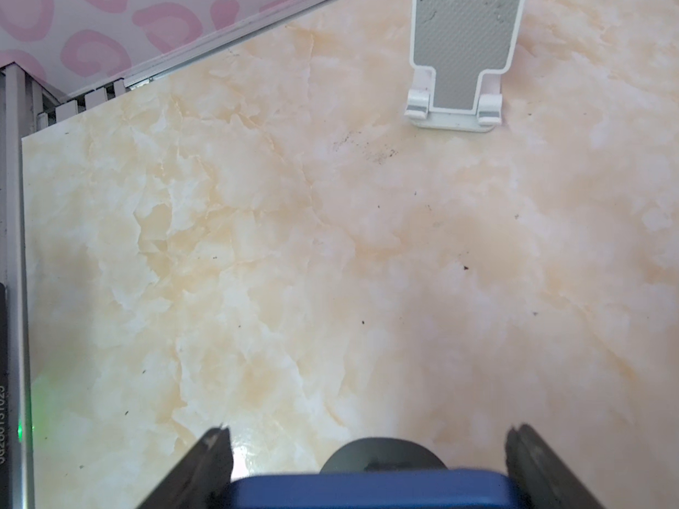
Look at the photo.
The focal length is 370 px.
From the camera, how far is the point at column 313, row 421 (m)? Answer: Close to 0.218 metres.
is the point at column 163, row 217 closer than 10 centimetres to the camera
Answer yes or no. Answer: No
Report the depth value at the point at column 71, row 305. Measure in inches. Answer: 10.8 inches.
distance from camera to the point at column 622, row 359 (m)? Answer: About 0.198 metres from the camera.
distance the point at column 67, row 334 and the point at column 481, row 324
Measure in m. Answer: About 0.274 metres apart.
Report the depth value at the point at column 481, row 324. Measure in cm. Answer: 21.8 centimetres, roughly.
